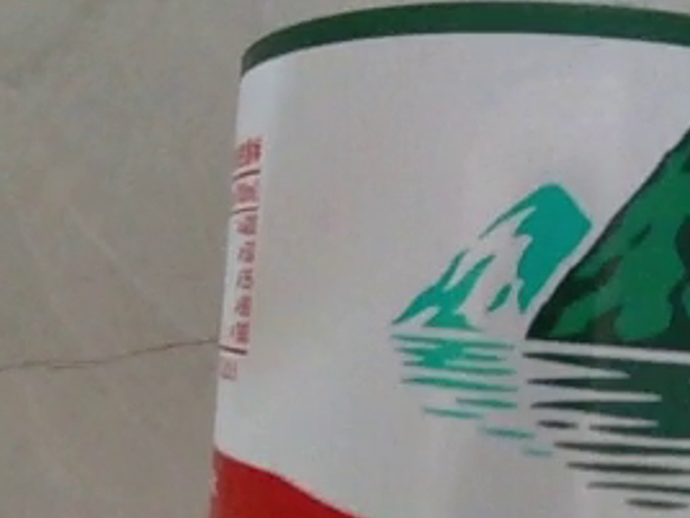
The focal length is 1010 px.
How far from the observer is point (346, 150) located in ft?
0.270

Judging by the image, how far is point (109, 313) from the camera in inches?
6.08

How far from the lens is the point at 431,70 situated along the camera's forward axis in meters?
0.079

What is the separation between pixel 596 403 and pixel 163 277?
91mm

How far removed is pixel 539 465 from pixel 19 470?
0.354ft

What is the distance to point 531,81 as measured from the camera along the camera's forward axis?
0.075 metres

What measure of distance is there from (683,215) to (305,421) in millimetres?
33

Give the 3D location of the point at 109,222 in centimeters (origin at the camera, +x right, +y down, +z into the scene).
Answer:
(-3.5, -0.5, 15.5)

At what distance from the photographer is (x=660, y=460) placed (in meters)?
0.073

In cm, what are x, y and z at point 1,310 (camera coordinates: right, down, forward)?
(-5.4, 0.8, 16.0)

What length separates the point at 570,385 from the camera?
7.3 centimetres

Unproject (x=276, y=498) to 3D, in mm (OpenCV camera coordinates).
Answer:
(-6, 20, 83)

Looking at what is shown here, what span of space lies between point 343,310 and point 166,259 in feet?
0.251

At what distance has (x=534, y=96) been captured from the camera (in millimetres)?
75

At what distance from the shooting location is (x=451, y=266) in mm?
76

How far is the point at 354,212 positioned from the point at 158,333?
78mm

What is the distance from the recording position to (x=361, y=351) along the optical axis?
3.11 inches
